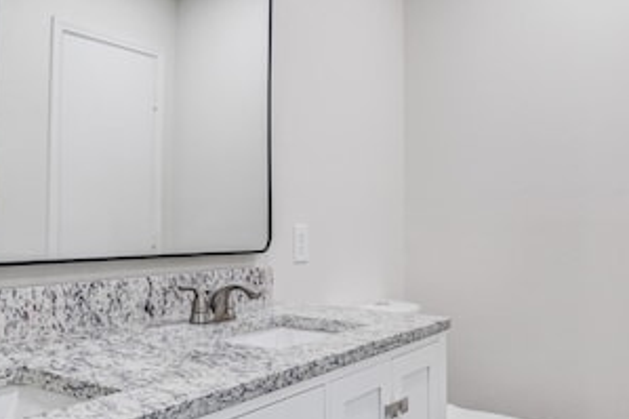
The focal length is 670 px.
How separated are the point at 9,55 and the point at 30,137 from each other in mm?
168

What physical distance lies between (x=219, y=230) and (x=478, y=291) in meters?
1.30

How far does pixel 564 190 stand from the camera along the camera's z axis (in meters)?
2.56

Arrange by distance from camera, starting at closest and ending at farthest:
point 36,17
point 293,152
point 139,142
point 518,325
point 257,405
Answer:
point 257,405, point 36,17, point 139,142, point 293,152, point 518,325

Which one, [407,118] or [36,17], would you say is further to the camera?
[407,118]

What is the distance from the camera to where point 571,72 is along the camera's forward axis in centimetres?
256

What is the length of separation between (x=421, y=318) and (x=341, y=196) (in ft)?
2.52

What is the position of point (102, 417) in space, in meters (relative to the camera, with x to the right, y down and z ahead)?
(-0.26, 0.26, 0.80)

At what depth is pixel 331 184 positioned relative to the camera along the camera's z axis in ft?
7.80

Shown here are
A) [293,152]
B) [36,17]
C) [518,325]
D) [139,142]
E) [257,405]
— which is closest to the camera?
[257,405]

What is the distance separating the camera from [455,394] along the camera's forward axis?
275cm

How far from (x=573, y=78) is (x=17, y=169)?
2.03 metres

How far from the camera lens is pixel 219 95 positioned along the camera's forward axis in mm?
1853

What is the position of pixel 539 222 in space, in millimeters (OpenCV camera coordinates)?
(828, 47, 2605)

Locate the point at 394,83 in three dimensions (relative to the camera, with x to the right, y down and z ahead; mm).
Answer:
(321, -525, 2830)

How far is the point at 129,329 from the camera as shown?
151cm

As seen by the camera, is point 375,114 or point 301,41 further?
point 375,114

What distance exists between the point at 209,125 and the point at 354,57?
90 centimetres

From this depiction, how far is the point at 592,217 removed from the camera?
2.51 metres

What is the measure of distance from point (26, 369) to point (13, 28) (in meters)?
0.68

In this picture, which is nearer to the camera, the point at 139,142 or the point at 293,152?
the point at 139,142

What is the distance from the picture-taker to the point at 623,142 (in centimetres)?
247

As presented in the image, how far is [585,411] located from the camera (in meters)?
2.51
